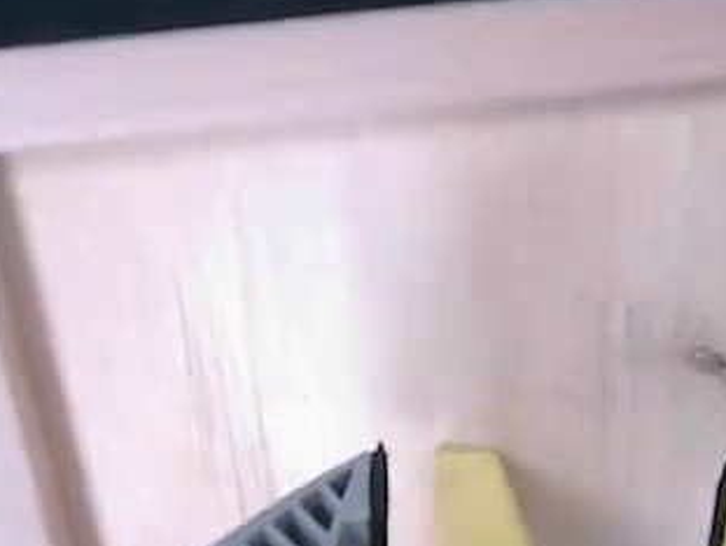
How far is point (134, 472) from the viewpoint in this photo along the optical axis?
13.2 centimetres

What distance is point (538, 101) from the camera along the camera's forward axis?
0.116 m

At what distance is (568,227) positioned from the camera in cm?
12.0

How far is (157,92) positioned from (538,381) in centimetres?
5.4

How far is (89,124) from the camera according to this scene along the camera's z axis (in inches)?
4.70

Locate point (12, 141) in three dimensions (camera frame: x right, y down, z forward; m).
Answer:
(-0.038, -0.014, 0.120)

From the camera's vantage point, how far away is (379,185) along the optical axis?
0.120 m

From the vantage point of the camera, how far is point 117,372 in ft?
0.420

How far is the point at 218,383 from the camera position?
0.128 meters

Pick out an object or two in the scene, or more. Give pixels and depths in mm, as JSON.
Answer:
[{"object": "wooden tray", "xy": [428, 68], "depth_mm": 114}]

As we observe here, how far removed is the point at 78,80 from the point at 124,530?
55mm

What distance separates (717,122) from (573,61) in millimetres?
18

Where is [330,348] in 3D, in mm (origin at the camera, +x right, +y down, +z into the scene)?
(-4, 9, 126)

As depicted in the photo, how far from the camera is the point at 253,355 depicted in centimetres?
12.7

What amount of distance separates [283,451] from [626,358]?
0.043 meters
